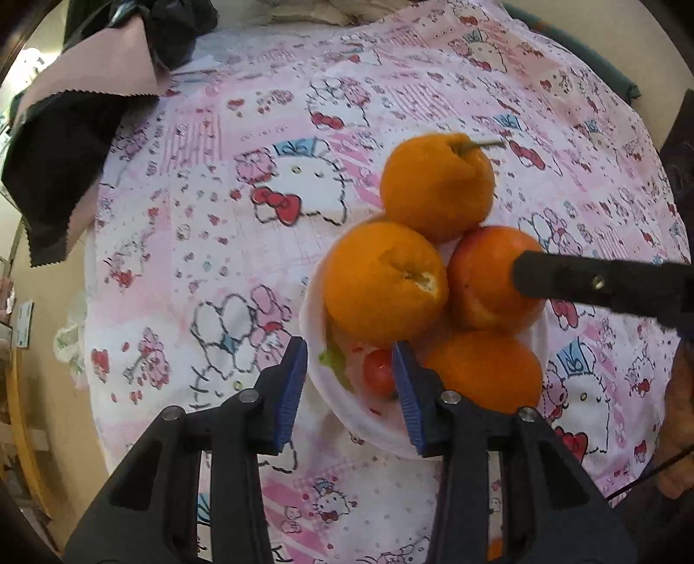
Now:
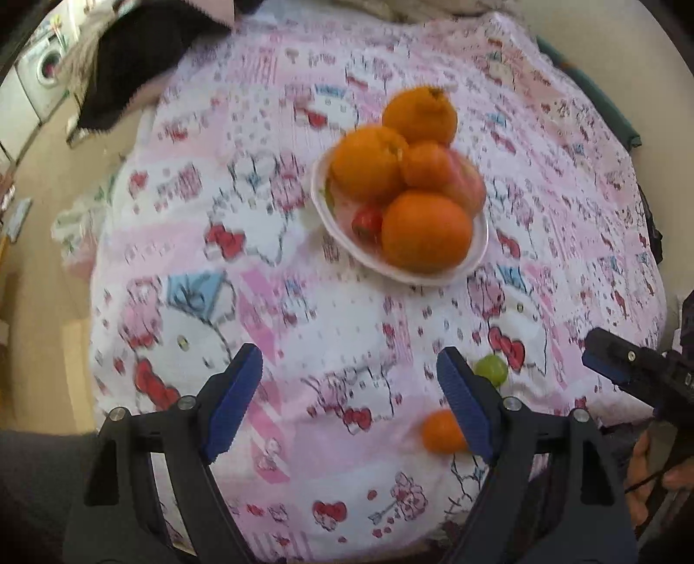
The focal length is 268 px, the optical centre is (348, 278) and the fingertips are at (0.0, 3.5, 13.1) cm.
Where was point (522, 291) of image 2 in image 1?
[585, 371]
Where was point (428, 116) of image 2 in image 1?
[458, 191]
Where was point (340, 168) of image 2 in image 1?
[341, 315]
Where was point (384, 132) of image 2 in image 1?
[394, 238]
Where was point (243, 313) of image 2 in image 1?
[278, 523]
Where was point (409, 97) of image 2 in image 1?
[424, 163]
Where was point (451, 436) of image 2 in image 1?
out of view
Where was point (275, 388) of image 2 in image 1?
out of view
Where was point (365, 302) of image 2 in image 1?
[412, 481]
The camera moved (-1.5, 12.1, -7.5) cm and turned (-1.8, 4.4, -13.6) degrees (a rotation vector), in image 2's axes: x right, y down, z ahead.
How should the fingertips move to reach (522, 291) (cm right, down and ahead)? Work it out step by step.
In image 1: (585, 371)
Lens distortion: too large to triangulate
Estimated depth ≈ 26.7 cm
Right of the camera ≈ 20.4 cm
Down from the camera ≈ 1.5 cm
From the fingertips = (right, down, depth) - fingertips = (20.4, 1.5, 26.7) - (0.0, 3.5, 13.1) = (20.4, -2.0, 13.6) cm
Would closing now pinch that exact spot? no
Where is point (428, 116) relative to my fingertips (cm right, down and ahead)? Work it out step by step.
In image 1: (458, 191)
Lens distortion: too large to triangulate
Estimated depth ≈ 22.1 cm
Right of the camera ≈ 7.9 cm
Down from the camera ≈ -16.0 cm
From the fingertips = (right, down, depth) - fingertips = (7.9, -16.0, 22.1) - (0.0, 3.5, 13.1) = (7.9, -19.5, 9.0) cm
Would closing now pinch that exact spot? no
